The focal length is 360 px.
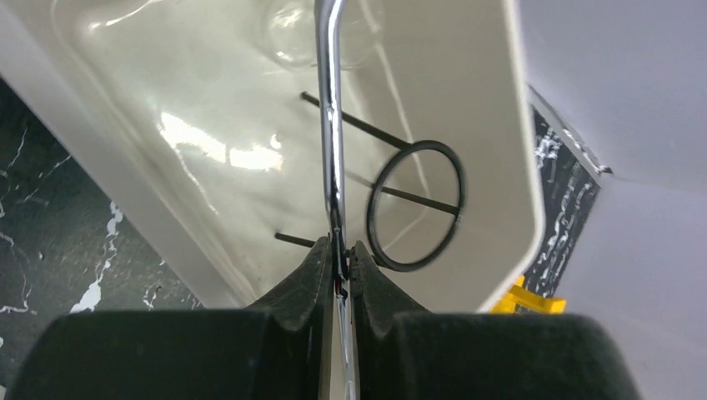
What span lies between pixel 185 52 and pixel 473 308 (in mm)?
261

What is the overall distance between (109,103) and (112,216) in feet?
0.239

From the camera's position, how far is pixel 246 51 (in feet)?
0.842

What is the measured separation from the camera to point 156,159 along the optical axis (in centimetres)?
23.9

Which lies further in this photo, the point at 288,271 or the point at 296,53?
the point at 288,271

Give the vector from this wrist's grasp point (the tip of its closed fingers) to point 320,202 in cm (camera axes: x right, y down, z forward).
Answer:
(-2.1, -1.9, 17.3)

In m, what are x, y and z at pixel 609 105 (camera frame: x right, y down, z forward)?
(0.350, -0.131, 0.474)

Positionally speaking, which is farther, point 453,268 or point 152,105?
point 453,268

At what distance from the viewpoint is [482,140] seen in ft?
0.835

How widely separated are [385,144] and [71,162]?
23.9 cm

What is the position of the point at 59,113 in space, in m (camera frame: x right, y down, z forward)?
(-0.086, -0.027, 0.107)

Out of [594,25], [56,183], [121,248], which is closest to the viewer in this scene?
[56,183]

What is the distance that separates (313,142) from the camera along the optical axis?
0.305 metres

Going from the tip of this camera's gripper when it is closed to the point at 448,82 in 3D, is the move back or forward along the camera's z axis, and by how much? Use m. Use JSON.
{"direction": "forward", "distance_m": 0.096}

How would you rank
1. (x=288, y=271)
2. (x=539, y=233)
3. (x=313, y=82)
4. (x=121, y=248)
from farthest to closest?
1. (x=288, y=271)
2. (x=313, y=82)
3. (x=539, y=233)
4. (x=121, y=248)

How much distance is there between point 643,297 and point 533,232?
1.727ft

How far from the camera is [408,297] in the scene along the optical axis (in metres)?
0.086

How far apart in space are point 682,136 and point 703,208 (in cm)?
22.1

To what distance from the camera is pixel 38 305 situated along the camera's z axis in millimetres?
225

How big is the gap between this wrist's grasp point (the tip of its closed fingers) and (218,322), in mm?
116

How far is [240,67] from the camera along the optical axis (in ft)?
0.843

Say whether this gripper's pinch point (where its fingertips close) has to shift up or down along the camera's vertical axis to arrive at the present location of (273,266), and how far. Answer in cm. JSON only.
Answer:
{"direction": "down", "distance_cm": 3.6}

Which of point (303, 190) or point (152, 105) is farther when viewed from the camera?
point (303, 190)

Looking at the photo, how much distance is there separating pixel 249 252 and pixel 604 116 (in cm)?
51.7

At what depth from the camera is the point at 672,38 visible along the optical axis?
0.331 meters

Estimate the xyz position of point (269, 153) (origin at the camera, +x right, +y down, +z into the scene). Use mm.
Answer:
(-61, -39, 285)

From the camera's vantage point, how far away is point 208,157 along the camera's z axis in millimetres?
260
